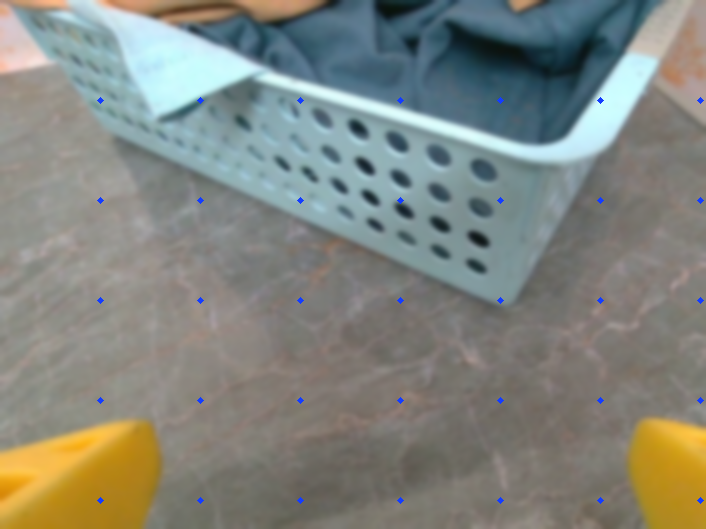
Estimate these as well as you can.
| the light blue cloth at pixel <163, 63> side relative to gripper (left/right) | Left. |
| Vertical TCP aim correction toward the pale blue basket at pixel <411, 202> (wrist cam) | Up. |
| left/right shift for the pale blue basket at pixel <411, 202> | Right by 0.007 metres. |
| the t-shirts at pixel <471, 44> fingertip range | 0.150 metres. |
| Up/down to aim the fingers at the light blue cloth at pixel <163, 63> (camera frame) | Up. |
